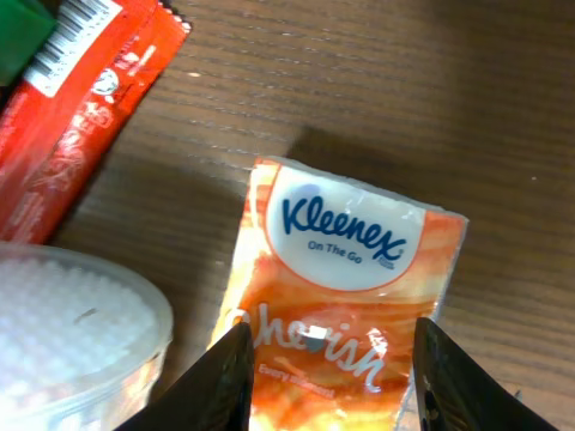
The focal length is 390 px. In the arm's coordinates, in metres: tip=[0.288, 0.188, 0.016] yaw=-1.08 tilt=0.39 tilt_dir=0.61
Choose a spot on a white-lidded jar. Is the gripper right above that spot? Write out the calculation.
White-lidded jar: at (60, 317)
Where the gripper would land: (326, 356)
Offset right in the picture ≈ -0.064 m
Offset up in the picture ≈ 0.010 m
Picture right, in the arm's axes = (cos(yaw), sin(yaw)) = (cos(-1.08), sin(-1.08)) = (0.471, -0.882)
Picture up, in the arm's axes = (-sin(yaw), cos(yaw)) = (0.882, 0.471)
Move = offset right × picture right + offset up × picture up = -0.064 × (0.471, -0.882) + 0.010 × (0.882, 0.471) = (-0.021, 0.061) m
New position = tip + move = (0.288, 0.188) + (-0.021, 0.061) = (0.267, 0.249) m
Distance to move = √((-0.021)² + 0.061²) = 0.065 m
Lined up (within 0.02 m)? 0.065 ≥ 0.02, so no
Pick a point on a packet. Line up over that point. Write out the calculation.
Packet: at (347, 249)
Where the gripper would land: (326, 356)
Offset right in the picture ≈ 0.004 m
Offset up in the picture ≈ 0.027 m
Picture right, in the arm's axes = (cos(yaw), sin(yaw)) = (cos(-1.08), sin(-1.08)) = (0.471, -0.882)
Picture up, in the arm's axes = (-sin(yaw), cos(yaw)) = (0.882, 0.471)
Move = offset right × picture right + offset up × picture up = 0.004 × (0.471, -0.882) + 0.027 × (0.882, 0.471) = (0.026, 0.009) m
New position = tip + move = (0.288, 0.188) + (0.026, 0.009) = (0.314, 0.197) m
Distance to move = √(0.026² + 0.009²) = 0.028 m
Lined up to begin with (within 0.02 m)? 0.028 ≥ 0.02, so no
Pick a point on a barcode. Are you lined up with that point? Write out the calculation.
Barcode: at (89, 17)
Where the gripper would land: (326, 356)
Offset right in the picture ≈ -0.069 m
Offset up in the picture ≈ 0.089 m
Picture right, in the arm's axes = (cos(yaw), sin(yaw)) = (cos(-1.08), sin(-1.08)) = (0.471, -0.882)
Picture up, in the arm's axes = (-sin(yaw), cos(yaw)) = (0.882, 0.471)
Move = offset right × picture right + offset up × picture up = -0.069 × (0.471, -0.882) + 0.089 × (0.882, 0.471) = (0.046, 0.103) m
New position = tip + move = (0.288, 0.188) + (0.046, 0.103) = (0.334, 0.291) m
Distance to move = √(0.046² + 0.103²) = 0.113 m
Lined up (within 0.02 m)? 0.113 ≥ 0.02, so no
